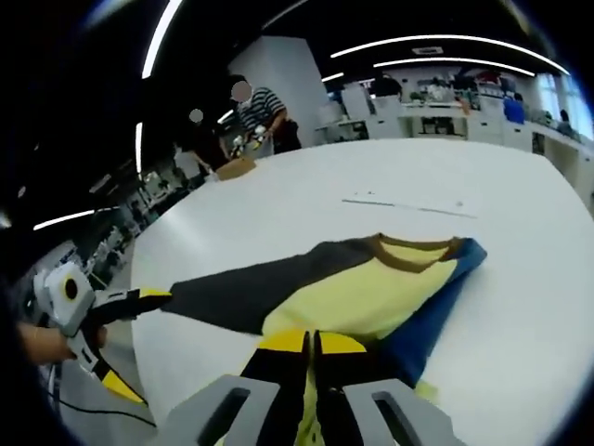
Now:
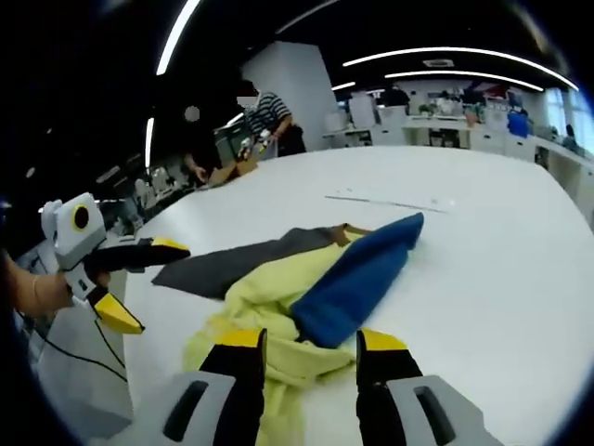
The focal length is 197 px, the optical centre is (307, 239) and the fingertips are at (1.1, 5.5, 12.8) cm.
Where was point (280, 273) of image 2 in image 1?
[324, 299]
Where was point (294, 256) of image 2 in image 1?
[334, 277]
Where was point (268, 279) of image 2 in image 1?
[311, 306]
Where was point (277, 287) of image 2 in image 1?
[325, 316]
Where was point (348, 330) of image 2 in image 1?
[420, 363]
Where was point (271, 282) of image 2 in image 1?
[315, 310]
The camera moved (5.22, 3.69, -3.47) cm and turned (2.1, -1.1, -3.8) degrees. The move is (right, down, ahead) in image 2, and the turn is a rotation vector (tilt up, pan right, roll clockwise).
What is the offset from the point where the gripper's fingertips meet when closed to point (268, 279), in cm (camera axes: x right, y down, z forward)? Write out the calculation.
Same point in image 1: (311, 306)
Lens distortion: small
Without the rotation = (311, 306) rotated by (-2.1, 1.1, 3.8) degrees = (310, 314)
Parallax in x = 310 - 268 = 42 px
Pixels from centre = 310 - 307 = 3 px
Depth = (focal length * move right - pixels from centre * move ahead) / parallax = (197 * 5.22 - 3 * (-3.47)) / 42 = (1028.34 - (-10.41)) / 42 = 1038.75 / 42 = 24.7 cm
Right of the camera ~ -5.0 cm
Down from the camera ~ 5.2 cm
From the fingertips = (right, down, depth) - fingertips = (-5.0, 5.2, 24.7) - (1.1, 5.5, 12.8) = (-6.1, -0.3, 11.9) cm
Is that point where the fingertips would close? no
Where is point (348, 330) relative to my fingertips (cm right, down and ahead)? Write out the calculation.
Same point in image 1: (420, 363)
Lens distortion: too large to triangulate
Depth by eye ~ 16.5 cm
Right of the camera ~ 3.8 cm
Down from the camera ~ 8.4 cm
From the fingertips = (right, down, depth) - fingertips = (3.8, 8.4, 16.5) - (1.1, 5.5, 12.8) = (2.7, 2.9, 3.7) cm
Is that point where the fingertips would close? no
